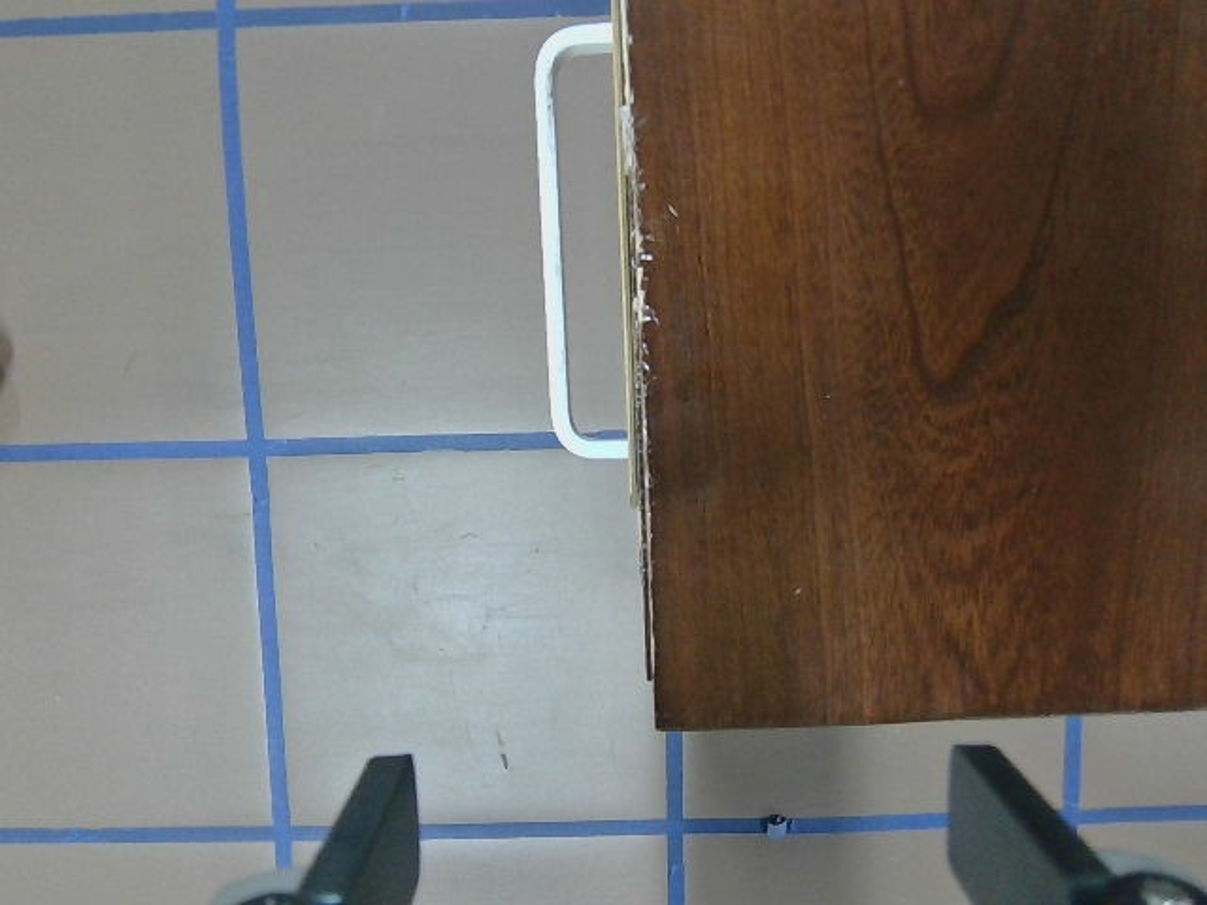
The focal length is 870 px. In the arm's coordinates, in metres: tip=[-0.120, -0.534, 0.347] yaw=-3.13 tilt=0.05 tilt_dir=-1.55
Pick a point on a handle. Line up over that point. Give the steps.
Handle: at (579, 38)
Where the gripper would land: (648, 596)
Gap right in the image ≈ -0.021 m
Gap up in the image ≈ 0.205 m
Image right, in the arm's axes = (cos(yaw), sin(yaw)) = (cos(-3.13), sin(-3.13)) = (-1.000, -0.012)
Image up, in the arm's axes = (-sin(yaw), cos(yaw)) = (0.012, -1.000)
Move = gap right × image right + gap up × image up = -0.021 × (-1.000, -0.012) + 0.205 × (0.012, -1.000) = (0.023, -0.205) m
New position = tip + move = (-0.120, -0.534) + (0.023, -0.205) = (-0.097, -0.739) m
Length of the move = √(0.023² + (-0.205)²) = 0.206 m
Lined up before the move (within 0.02 m)? 0.206 ≥ 0.02, so no
